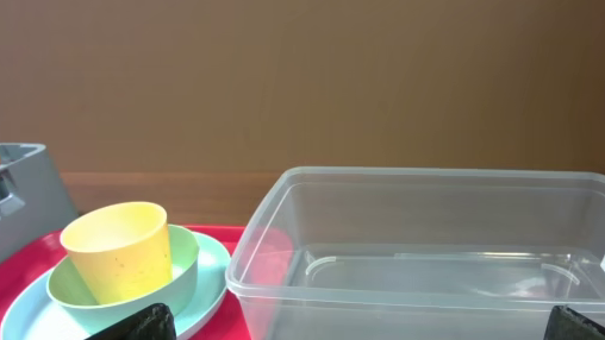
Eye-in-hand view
How far forward, along the gripper's axis, is the plate near (42, 331) from the tips of the jaws?
[A] 350 mm
[B] 167 mm
[B] 167 mm
depth of the bowl near (94, 314)
[A] 627 mm
[B] 288 mm
[B] 288 mm
Does the plate near (42, 331) lie left or right of the jaws?
[A] left
[B] right
[A] left
Is the gripper currently to the right of the bowl near (94, 314), so that it must move left?
[A] Yes
[B] No
[A] Yes
Along the gripper frame's vertical axis, how far is the plate near (42, 331) from where the gripper points?
[A] up: 177 mm
[B] down: 177 mm
[B] down: 177 mm
